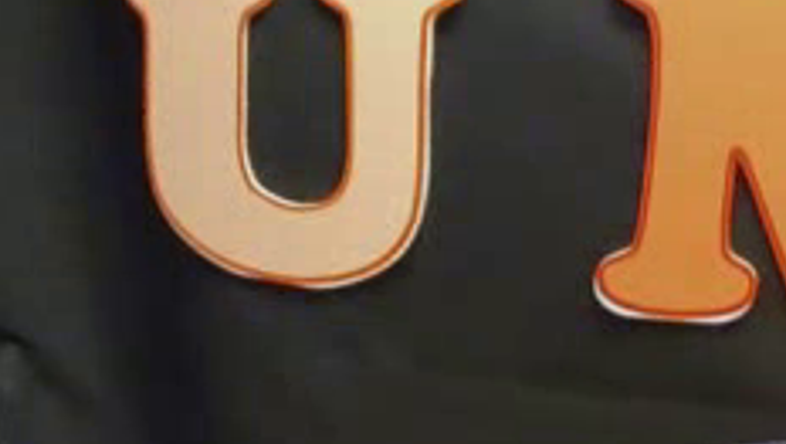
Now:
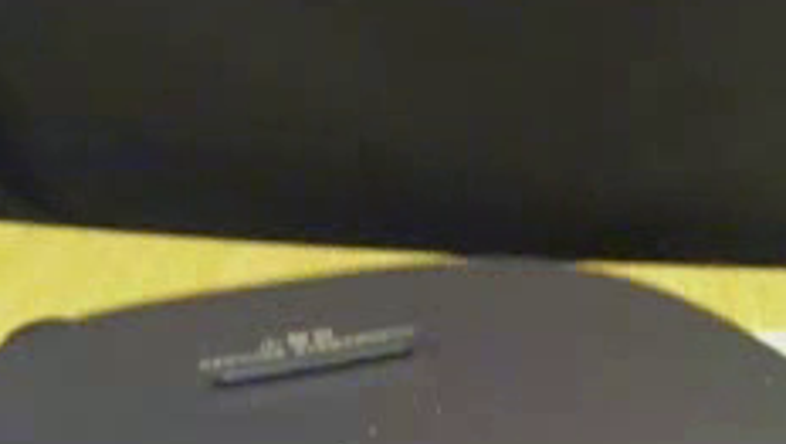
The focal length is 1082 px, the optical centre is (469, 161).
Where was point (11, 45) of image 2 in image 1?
out of view
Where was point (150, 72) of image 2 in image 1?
out of view
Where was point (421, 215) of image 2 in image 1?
out of view
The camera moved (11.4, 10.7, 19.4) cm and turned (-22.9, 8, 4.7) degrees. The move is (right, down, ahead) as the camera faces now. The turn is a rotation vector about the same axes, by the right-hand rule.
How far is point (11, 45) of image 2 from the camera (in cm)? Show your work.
In image 1: out of view, so can't triangulate
Estimated depth ≈ 76.6 cm
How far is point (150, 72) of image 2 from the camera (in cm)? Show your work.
In image 1: out of view, so can't triangulate
Estimated depth ≈ 74.9 cm
